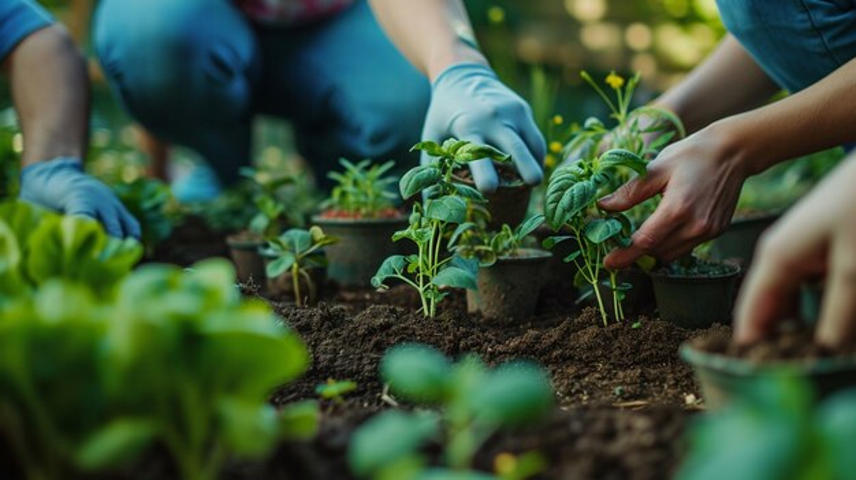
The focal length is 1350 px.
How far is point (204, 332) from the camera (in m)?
0.888
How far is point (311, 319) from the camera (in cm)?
134.1
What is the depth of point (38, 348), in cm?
88.8
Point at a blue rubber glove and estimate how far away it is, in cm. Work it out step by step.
Location: (484, 121)
Opposite edges: (438, 77), (543, 177)
Size in pixels = sqrt((543 - 438)**2 + (177 - 77)**2) = 145 px
Actual size ~ 16.2 cm
Distance = focal length * actual size / size in pixels = 1350 * 16.2 / 145 = 150.8 cm
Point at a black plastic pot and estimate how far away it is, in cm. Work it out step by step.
Location: (358, 248)
Opposite edges: (327, 267), (406, 219)
Size in pixels = sqrt((406 - 327)**2 + (267 - 219)**2) = 92 px
Actual size ~ 11.2 cm
Distance = focal length * actual size / size in pixels = 1350 * 11.2 / 92 = 164.3 cm
